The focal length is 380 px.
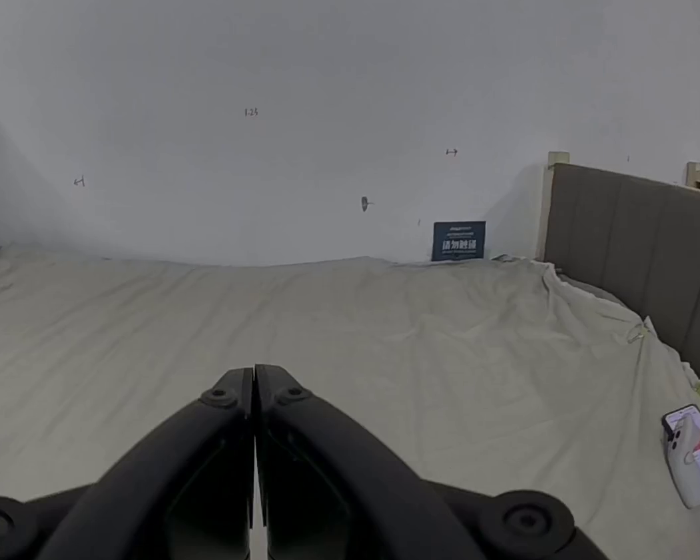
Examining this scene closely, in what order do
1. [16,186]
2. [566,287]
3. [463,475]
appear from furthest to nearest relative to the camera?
[16,186] > [566,287] > [463,475]

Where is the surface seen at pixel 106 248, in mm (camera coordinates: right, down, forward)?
(-846, -86, 1136)

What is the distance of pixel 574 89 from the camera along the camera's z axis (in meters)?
1.049

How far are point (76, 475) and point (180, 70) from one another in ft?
3.606

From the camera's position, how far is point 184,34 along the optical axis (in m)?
0.903

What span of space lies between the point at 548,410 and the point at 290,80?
1.026m

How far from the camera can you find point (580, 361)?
61.8 centimetres

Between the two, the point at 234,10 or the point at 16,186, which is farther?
the point at 16,186

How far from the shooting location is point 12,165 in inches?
39.12

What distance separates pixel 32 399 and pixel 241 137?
0.897m

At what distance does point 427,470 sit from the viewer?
0.446 meters

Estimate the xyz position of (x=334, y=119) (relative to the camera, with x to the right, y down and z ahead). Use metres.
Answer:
(-0.035, -0.467, 1.044)

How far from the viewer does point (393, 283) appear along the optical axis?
99.7cm

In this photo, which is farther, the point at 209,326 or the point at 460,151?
the point at 460,151

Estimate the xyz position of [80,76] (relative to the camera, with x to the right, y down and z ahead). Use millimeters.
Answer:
(-889, -666, 909)

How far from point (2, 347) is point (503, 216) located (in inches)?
54.79

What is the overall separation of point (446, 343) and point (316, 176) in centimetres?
64.6

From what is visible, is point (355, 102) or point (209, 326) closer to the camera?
point (209, 326)

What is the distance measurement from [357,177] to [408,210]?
19.1 centimetres

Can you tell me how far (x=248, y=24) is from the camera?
914mm

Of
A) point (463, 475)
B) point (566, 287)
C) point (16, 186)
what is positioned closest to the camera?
point (463, 475)

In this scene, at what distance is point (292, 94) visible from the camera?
1007mm

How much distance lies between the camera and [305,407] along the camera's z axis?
87mm
